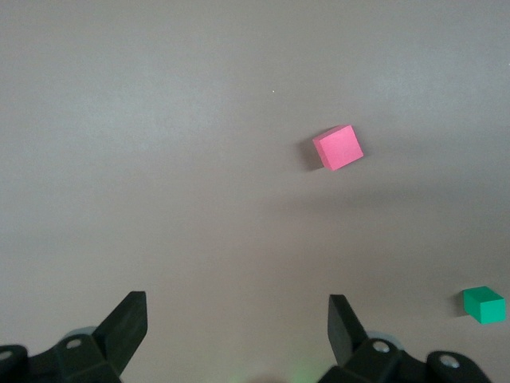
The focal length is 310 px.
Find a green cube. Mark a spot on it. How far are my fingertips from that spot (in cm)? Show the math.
Where the fingertips would meet: pixel (238, 311), depth: about 16.4 cm
Green cube: pixel (485, 305), depth: about 60.6 cm
Forward = object depth - fingertip depth = 60.6 - 16.4 = 44.2 cm
Right of the fingertips: about 46.2 cm
Down from the fingertips: about 15.6 cm
Distance = sqrt(forward^2 + right^2 + down^2) = sqrt(44.2^2 + 46.2^2 + 15.6^2) = 65.8 cm
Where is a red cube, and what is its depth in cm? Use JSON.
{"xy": [339, 147], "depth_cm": 52.7}
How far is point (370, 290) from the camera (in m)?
0.651
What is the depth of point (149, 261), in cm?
63.0
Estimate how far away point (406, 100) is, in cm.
57.0
